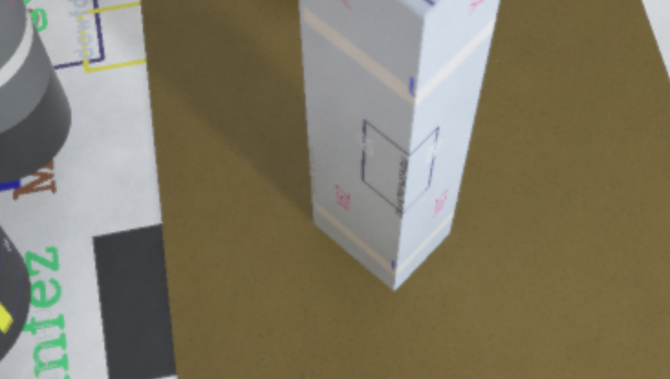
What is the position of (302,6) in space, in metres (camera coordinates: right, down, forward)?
(-0.009, -0.054, 0.315)

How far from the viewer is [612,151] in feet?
1.56

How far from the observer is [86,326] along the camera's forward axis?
443 mm

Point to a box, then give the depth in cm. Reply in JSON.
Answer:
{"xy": [392, 57], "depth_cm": 29.7}

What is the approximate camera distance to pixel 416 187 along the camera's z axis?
0.37m

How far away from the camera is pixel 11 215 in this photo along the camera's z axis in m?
0.47

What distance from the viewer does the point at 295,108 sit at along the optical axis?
486 mm

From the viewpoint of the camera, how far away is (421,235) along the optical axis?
0.42 metres

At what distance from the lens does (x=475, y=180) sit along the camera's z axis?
469 mm

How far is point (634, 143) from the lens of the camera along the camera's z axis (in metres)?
0.48
